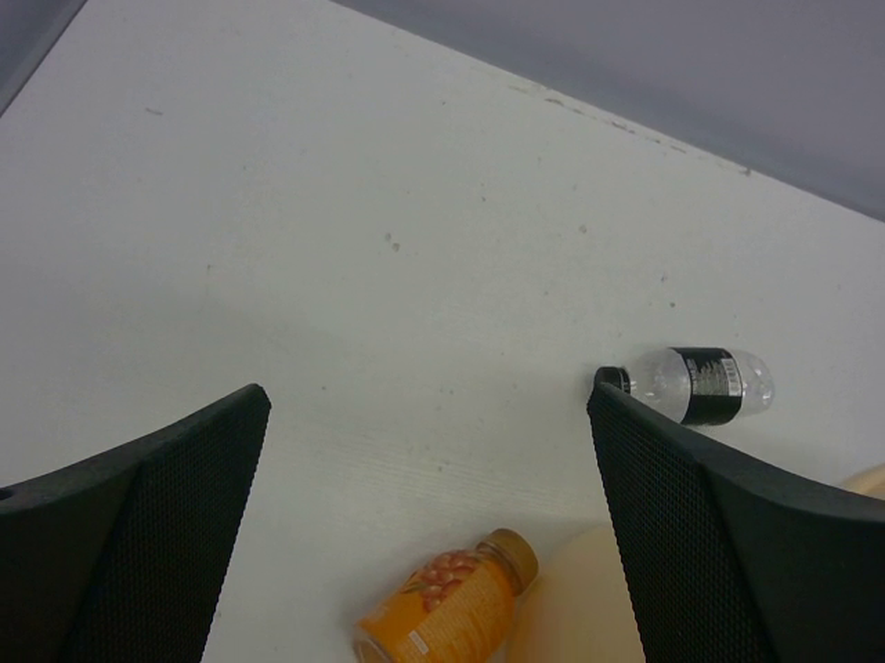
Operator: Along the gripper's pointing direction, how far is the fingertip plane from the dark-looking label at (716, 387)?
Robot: 15.9 cm.
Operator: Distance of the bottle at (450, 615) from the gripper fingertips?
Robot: 19.5 cm.
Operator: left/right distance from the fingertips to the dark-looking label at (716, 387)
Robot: 21.0 cm to the right.
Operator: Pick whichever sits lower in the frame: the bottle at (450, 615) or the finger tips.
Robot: The bottle at (450, 615).
